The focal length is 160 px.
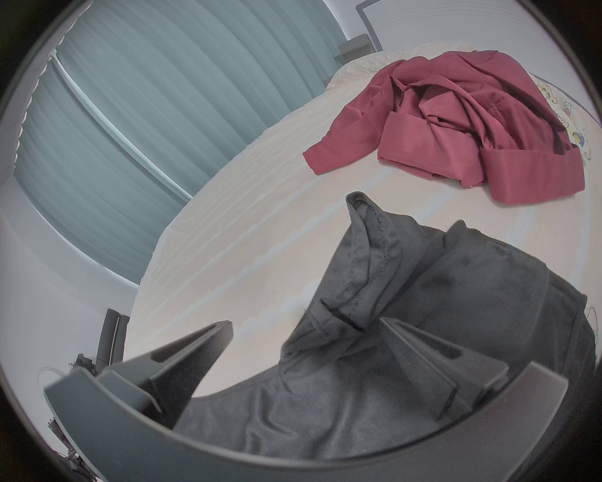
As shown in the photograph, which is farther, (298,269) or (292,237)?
(292,237)

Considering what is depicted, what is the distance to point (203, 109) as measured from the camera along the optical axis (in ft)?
2.734

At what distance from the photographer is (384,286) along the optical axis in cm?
10.4

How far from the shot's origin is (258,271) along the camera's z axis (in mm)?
201

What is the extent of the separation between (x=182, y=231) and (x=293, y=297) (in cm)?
65.9

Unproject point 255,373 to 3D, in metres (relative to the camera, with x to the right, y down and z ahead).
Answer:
(-0.044, 0.126, 0.127)

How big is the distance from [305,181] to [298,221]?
0.087 meters

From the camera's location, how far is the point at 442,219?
11.3 cm

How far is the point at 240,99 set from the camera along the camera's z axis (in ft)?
2.875

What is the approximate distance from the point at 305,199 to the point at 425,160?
15.8 cm

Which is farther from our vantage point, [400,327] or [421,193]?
[421,193]

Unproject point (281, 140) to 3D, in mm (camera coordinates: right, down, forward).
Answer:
(-69, -346, 504)

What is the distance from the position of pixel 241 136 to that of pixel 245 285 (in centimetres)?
125.7

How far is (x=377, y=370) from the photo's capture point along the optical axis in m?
0.082

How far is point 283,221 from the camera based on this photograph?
9.07 inches

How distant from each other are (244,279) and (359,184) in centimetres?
19.2

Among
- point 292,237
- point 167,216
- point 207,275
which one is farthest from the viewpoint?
point 167,216

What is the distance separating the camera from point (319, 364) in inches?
3.87

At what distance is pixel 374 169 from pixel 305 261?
145 millimetres

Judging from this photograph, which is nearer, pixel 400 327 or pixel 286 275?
pixel 400 327

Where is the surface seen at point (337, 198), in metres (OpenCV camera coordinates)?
(0.045, -0.054, 0.196)

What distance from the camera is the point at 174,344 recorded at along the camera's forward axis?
0.050m

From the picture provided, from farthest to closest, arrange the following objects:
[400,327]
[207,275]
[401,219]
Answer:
1. [207,275]
2. [401,219]
3. [400,327]
